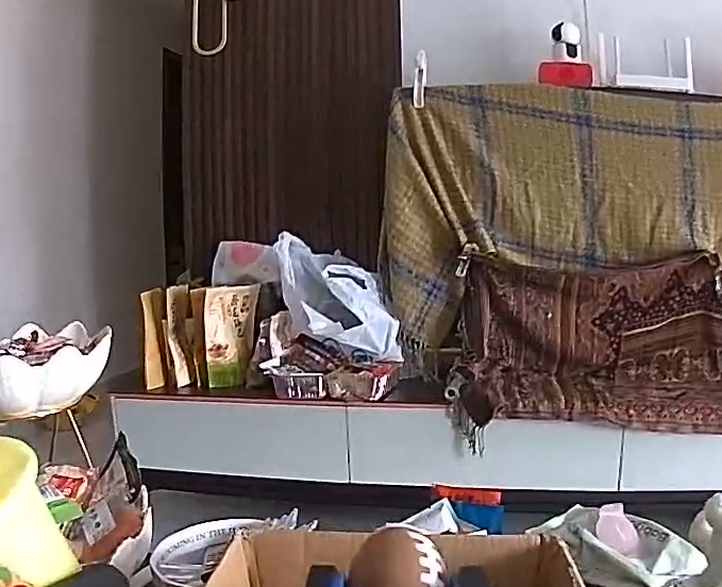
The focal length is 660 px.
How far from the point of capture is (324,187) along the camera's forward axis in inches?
73.95

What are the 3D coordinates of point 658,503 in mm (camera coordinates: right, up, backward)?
(703, -475, -1365)

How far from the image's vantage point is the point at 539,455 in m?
1.42

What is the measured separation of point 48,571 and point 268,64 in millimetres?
1923

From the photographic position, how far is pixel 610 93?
5.045 feet

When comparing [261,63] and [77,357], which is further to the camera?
[261,63]

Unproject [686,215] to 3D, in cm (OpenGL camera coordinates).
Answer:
(81.4, 22.5, -150.9)

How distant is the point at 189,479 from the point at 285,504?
0.885ft

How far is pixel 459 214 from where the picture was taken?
1.62 meters

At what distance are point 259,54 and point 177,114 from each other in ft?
8.04

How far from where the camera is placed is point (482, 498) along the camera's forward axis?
0.58 metres

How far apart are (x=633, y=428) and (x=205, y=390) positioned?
1.06 metres

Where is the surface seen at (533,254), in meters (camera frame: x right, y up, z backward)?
(0.429, 0.105, -1.605)

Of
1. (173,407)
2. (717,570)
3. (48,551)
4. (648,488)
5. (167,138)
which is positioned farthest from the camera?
(167,138)

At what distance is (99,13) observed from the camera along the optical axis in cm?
324.2

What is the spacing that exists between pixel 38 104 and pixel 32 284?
0.88 metres

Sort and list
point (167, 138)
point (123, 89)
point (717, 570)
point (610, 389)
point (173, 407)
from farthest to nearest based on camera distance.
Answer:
1. point (167, 138)
2. point (123, 89)
3. point (173, 407)
4. point (610, 389)
5. point (717, 570)

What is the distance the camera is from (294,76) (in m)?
1.87

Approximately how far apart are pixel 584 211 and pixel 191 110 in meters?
1.20

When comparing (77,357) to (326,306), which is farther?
(326,306)

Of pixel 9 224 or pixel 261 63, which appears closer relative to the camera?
pixel 261 63

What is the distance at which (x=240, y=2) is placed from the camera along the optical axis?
73.61 inches

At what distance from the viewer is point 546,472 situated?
1419 mm
